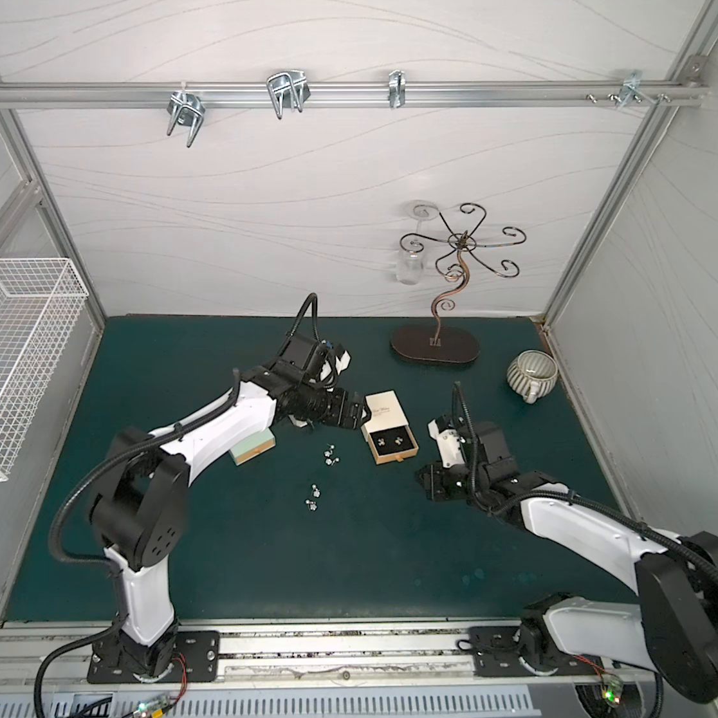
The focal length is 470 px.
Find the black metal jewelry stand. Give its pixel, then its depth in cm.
(435, 343), 117.2 cm
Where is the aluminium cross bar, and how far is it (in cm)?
(669, 96), 80.8 cm
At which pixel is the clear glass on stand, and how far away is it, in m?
(409, 266), 1.063 m
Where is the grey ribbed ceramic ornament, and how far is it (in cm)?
(533, 372), 111.3 cm
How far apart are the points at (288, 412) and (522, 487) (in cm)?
33.9
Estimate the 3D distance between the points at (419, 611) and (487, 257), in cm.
66.0
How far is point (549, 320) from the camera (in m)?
1.26
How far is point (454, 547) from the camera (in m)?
0.86
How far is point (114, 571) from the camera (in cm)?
53.2
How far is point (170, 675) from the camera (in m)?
0.72
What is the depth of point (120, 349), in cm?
117.4
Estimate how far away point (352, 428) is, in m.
0.79
